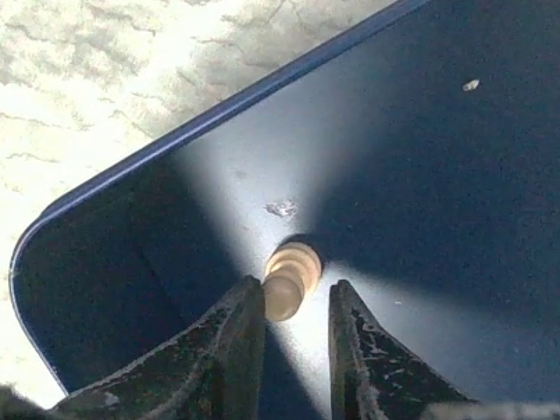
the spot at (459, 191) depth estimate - 15.8 centimetres
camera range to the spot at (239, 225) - 17.6 centimetres
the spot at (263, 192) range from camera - 17.2 centimetres
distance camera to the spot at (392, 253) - 16.7 centimetres
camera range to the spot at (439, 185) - 15.9 centimetres
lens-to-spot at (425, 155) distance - 15.8 centimetres
